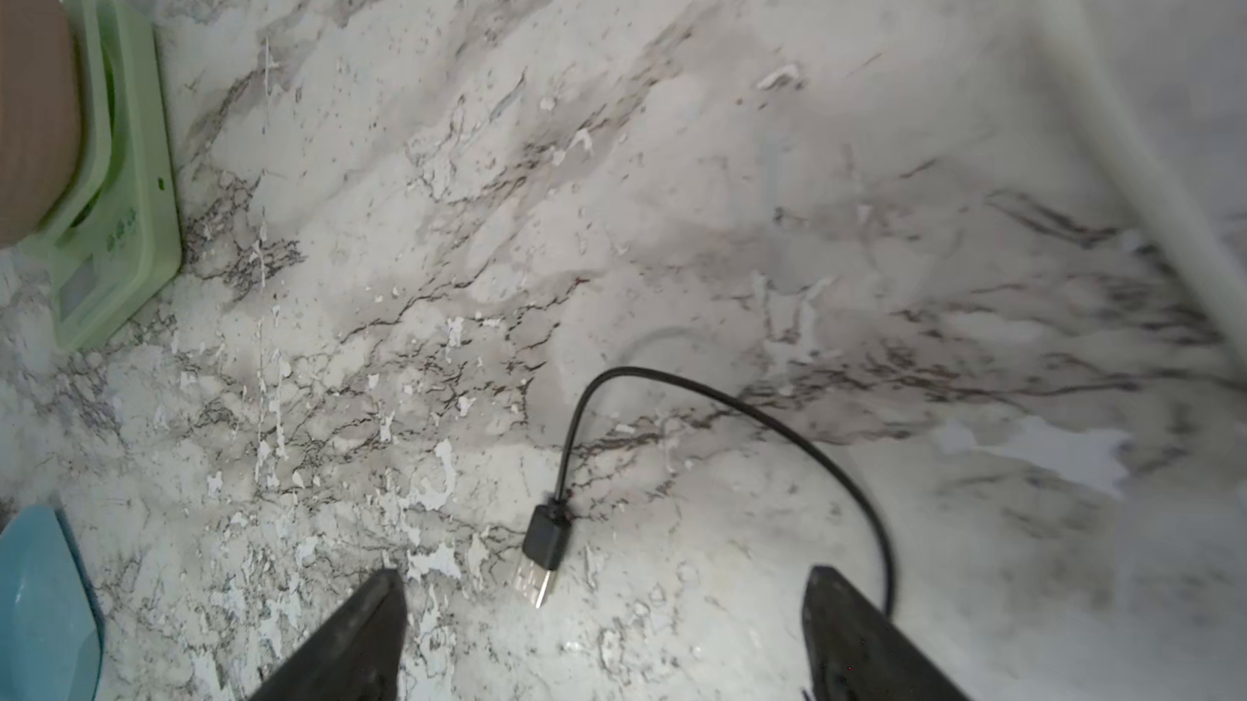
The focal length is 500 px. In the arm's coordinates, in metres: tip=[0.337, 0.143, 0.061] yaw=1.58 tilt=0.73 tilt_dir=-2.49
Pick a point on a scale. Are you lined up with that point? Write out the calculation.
Scale: at (103, 240)
Where the gripper would land, going straight down: (683, 525)
Gap right in the picture ~ -0.338 m
Gap up in the picture ~ 0.107 m
Picture right, in the arm's axes = (cos(yaw), sin(yaw)) = (cos(1.58), sin(1.58)) = (-0.009, 1.000)
Picture up, in the arm's axes = (-sin(yaw), cos(yaw)) = (-1.000, -0.009)
Move = gap right * picture right + gap up * picture up = -0.338 * (-0.009, 1.000) + 0.107 * (-1.000, -0.009) = (-0.104, -0.339) m
Goal = tip + move = (0.337, 0.143) + (-0.104, -0.339) = (0.233, -0.196) m
Length of the move = sqrt((-0.104)**2 + (-0.339)**2) = 0.355 m
Lined up (within 0.02 m)? 0.355 >= 0.02, so no
